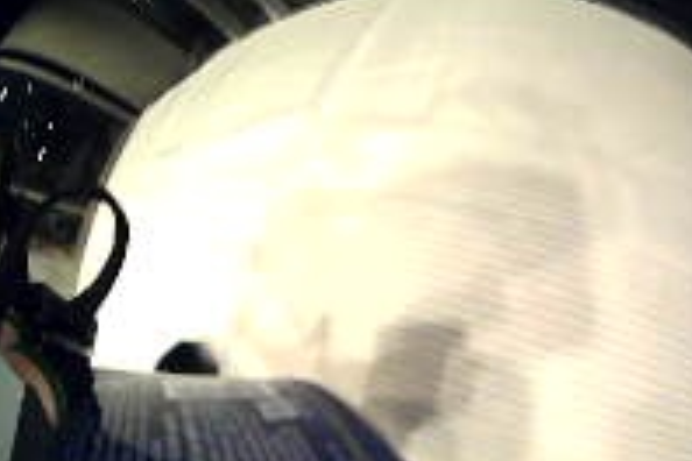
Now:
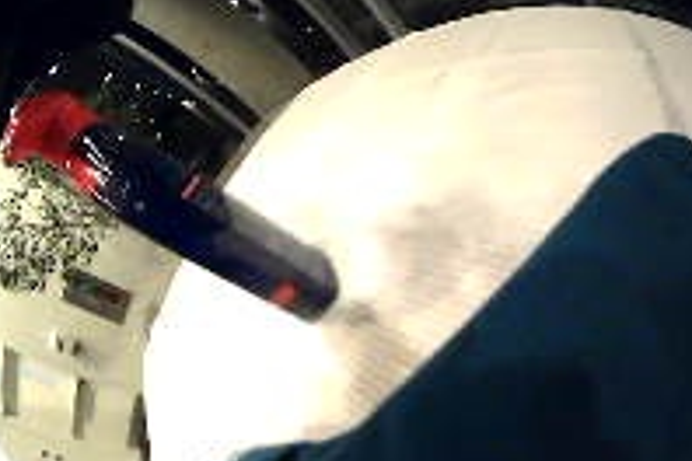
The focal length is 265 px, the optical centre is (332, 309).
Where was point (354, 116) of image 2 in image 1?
[142, 196]
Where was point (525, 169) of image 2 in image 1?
[176, 302]
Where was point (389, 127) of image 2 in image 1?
[148, 227]
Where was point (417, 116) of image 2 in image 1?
[157, 223]
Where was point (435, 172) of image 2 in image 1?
[152, 290]
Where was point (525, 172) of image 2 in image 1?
[175, 305]
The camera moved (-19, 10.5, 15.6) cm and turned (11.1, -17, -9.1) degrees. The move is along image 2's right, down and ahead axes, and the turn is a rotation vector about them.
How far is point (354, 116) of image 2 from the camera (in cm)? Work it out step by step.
Same point in image 1: (142, 196)
Lens distortion: too large to triangulate
Depth: about 28.9 cm
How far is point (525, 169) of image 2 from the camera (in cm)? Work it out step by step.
Same point in image 1: (176, 302)
Lens distortion: too large to triangulate
Depth: about 11.6 cm
